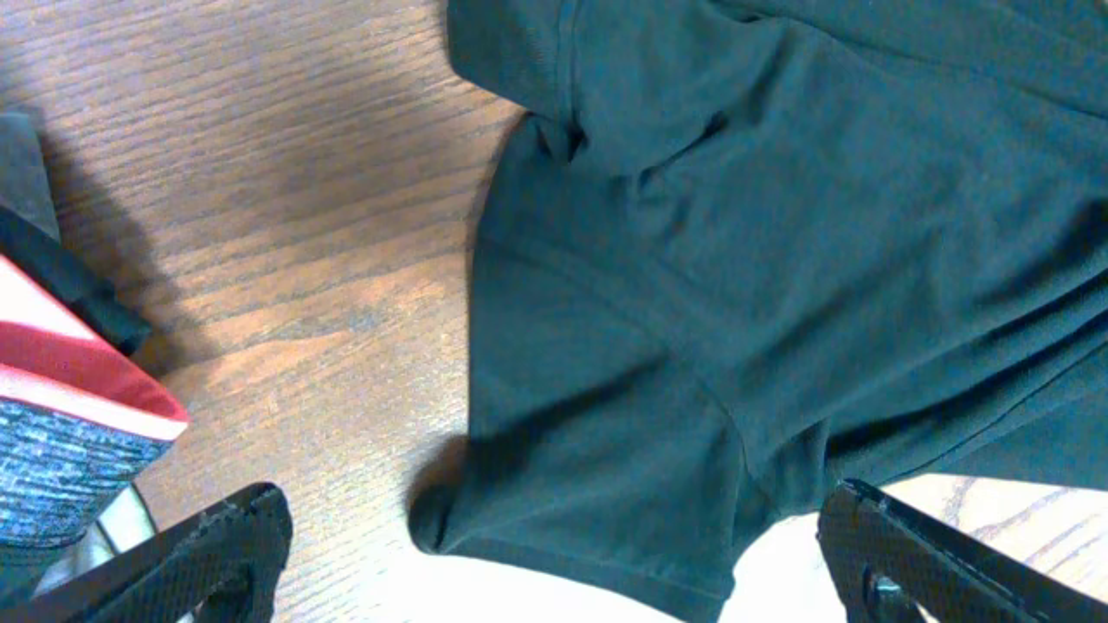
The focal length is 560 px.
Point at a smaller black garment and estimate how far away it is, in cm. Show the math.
Position in the image: (44, 260)
Edges: (54, 297), (82, 264)
Size in pixels = sqrt((82 - 54)**2 + (297 - 264)**2) = 43 px
Physical size ~ 1.5 cm
Distance from the camera = focal length * physical size / size in pixels = 560 * 1.5 / 43 = 19.5 cm
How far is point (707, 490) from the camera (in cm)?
26.7
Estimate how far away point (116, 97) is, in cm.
24.3
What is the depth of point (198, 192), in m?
0.245
